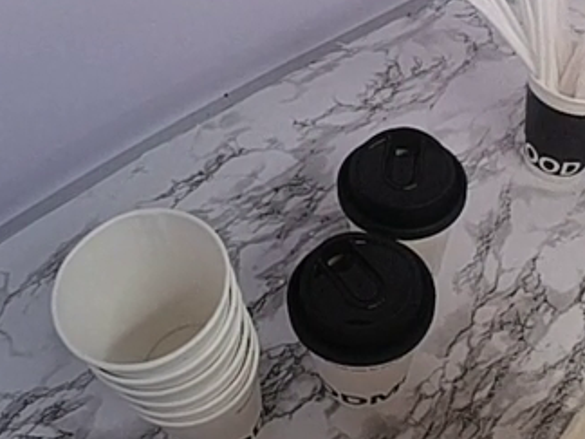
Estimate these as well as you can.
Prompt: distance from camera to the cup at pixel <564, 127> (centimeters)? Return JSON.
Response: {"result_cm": 43.7}

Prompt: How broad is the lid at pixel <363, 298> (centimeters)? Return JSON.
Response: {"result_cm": 8.7}

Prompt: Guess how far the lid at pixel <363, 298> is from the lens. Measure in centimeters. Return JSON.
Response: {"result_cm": 34.2}

